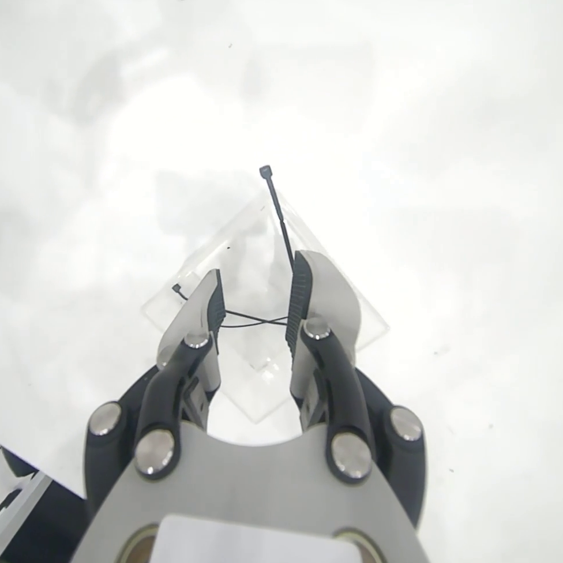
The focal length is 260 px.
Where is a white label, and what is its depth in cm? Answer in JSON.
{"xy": [198, 555], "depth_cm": 4.3}
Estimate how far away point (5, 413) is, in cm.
19.3
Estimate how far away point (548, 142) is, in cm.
14.7
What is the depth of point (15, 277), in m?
0.172
